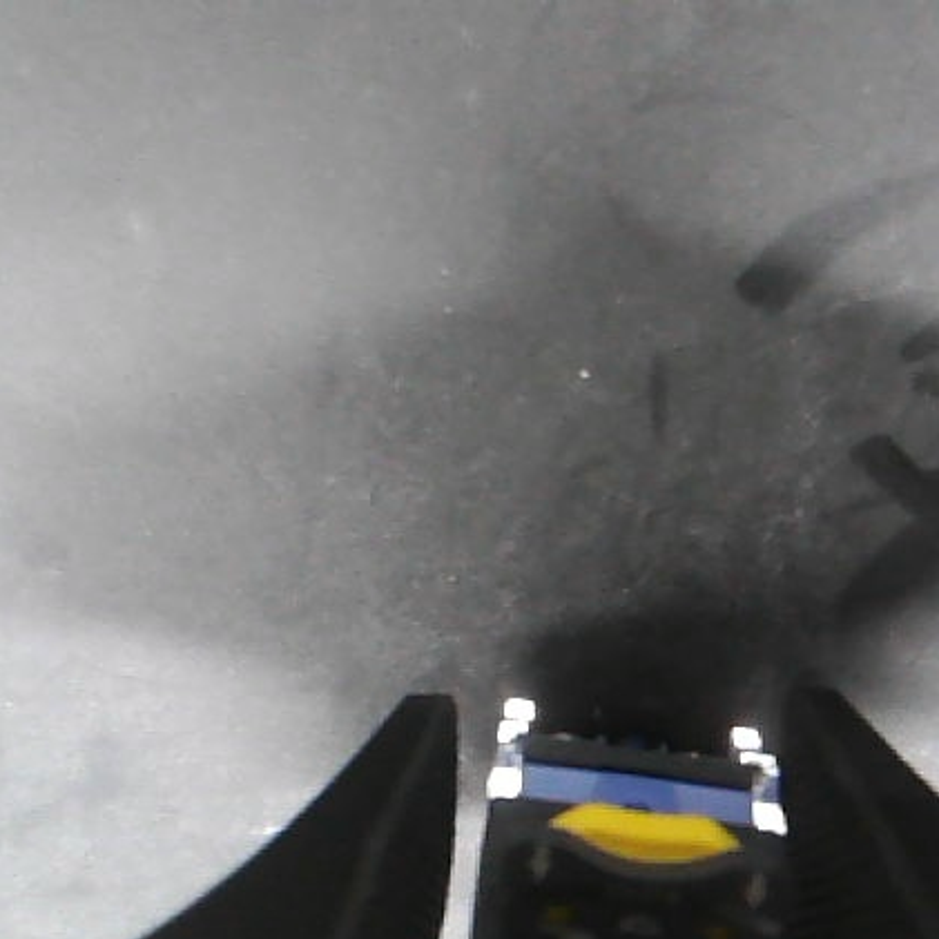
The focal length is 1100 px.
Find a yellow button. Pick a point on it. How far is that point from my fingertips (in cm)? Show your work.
Where the fingertips would meet: at (610, 776), depth: about 12.0 cm
Yellow button: at (627, 835), depth: about 10.2 cm
Ahead = object depth - fingertip depth = 10.2 - 12.0 = -1.8 cm
Right of the fingertips: about 0.2 cm
Down from the fingertips: about 0.1 cm
Distance = sqrt(ahead^2 + right^2 + down^2) = sqrt((-1.8)^2 + 0.2^2 + 0.1^2) = 1.8 cm
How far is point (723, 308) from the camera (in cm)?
11.7
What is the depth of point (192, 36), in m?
0.113
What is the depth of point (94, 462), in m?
0.123
